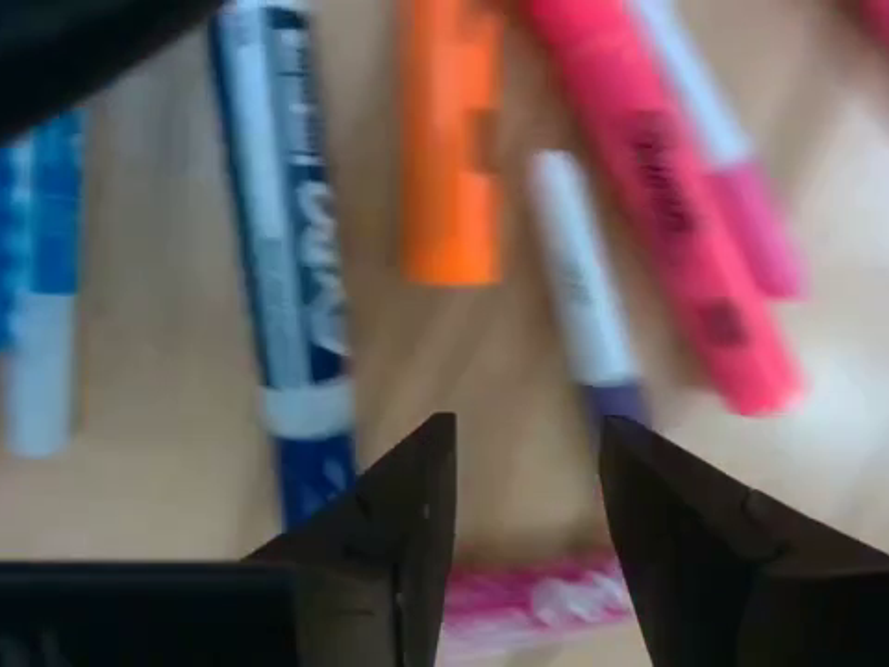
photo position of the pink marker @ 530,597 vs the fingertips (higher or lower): lower
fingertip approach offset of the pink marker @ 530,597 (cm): 1
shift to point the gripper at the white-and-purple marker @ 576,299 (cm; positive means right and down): +1, -2
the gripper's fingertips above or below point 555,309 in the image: below
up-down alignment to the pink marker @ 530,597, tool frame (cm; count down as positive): +4
